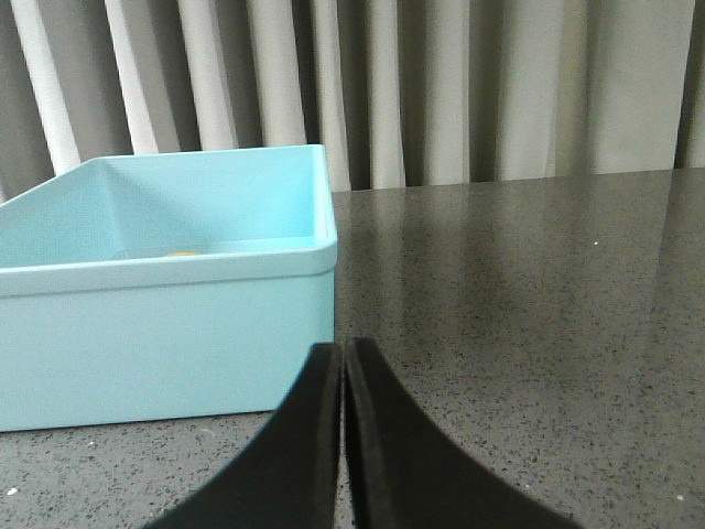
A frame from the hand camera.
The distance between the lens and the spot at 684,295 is 42 cm.
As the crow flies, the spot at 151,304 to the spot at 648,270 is 40 cm.
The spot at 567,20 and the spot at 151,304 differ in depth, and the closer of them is the spot at 151,304.
